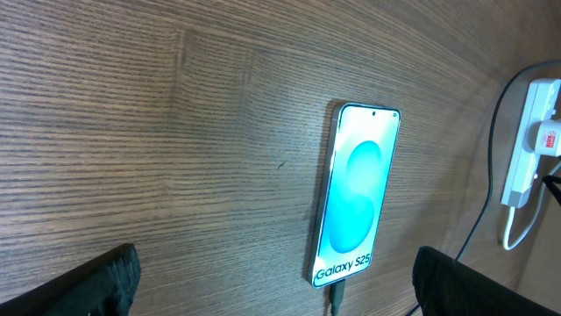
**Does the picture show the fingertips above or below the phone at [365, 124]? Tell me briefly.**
In the picture, the fingertips are below the phone at [365, 124].

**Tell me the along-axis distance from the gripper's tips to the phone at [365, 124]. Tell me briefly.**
5.0 inches forward.

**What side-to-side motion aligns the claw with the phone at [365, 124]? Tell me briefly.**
I'd say 2.4 inches right.

